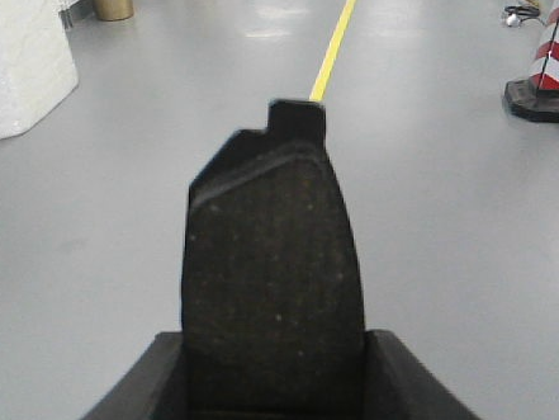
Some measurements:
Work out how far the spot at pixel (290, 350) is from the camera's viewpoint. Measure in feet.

About 0.4 ft

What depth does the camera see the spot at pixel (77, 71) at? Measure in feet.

About 10.8 ft

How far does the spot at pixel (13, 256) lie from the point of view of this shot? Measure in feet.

About 6.3 ft

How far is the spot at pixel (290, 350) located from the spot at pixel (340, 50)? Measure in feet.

About 11.1 ft

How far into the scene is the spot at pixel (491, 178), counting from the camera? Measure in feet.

About 7.2 ft

